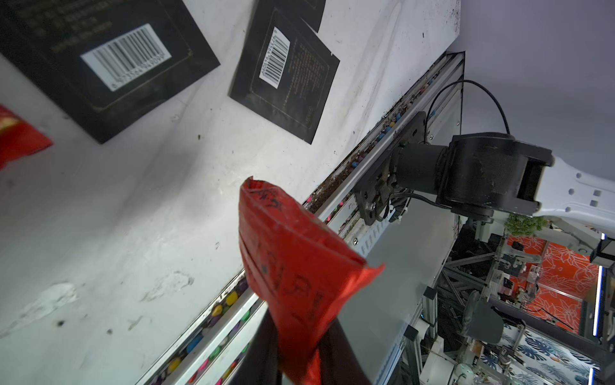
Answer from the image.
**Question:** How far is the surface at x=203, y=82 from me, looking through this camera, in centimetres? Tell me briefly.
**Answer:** 13.7 cm, roughly.

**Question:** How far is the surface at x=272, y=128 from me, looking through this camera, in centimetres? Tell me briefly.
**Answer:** 18.0 cm, roughly.

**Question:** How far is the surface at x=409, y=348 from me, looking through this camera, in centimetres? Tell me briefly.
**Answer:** 59.0 cm, roughly.

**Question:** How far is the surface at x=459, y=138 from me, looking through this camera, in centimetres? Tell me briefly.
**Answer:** 25.0 cm, roughly.

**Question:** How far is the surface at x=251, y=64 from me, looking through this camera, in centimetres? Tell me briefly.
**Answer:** 15.5 cm, roughly.

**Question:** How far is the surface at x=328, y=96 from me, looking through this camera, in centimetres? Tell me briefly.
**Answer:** 21.5 cm, roughly.

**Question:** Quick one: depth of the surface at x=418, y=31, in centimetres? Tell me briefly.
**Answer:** Roughly 30.9 cm from the viewpoint.

